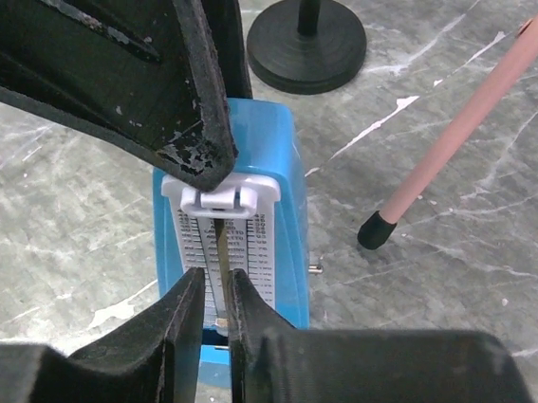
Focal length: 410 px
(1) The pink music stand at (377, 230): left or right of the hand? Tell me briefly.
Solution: Right.
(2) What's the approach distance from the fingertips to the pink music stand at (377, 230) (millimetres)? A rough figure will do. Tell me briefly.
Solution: Approx. 102 mm.
